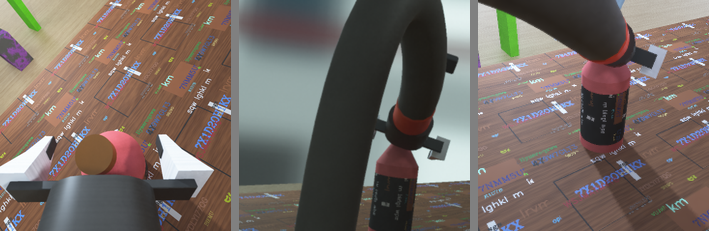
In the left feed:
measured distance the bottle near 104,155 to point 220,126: 24 centimetres
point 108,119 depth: 32 centimetres
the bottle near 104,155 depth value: 11 centimetres
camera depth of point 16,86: 184 centimetres
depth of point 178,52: 34 centimetres
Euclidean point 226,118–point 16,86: 215 centimetres
